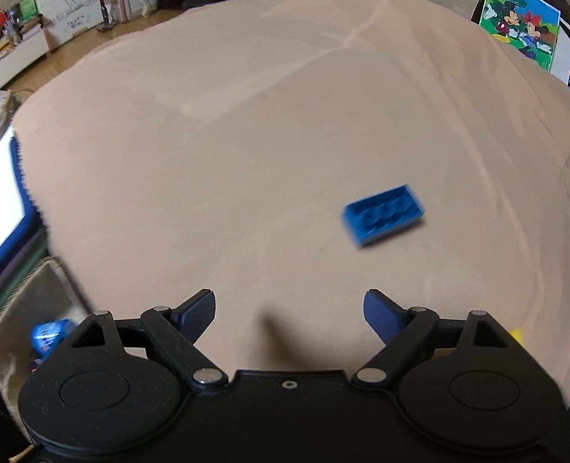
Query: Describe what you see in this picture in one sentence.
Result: A blue toy brick lies on a tan, slightly creased surface in front of my black gripper, with a bin partly visible on the left and a colourful cartoon picture at the top right.
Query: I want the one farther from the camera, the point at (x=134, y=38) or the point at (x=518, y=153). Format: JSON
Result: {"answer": "point at (x=134, y=38)"}
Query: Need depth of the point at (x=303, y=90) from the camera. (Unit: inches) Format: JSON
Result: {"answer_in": 12.3}
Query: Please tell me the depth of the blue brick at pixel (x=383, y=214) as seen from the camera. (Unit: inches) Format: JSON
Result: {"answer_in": 8.1}
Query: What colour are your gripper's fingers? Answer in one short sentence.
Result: My gripper's fingers are black.
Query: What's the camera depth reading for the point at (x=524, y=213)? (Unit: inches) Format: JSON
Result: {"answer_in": 9.7}
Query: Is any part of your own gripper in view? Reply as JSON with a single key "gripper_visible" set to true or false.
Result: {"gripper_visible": true}
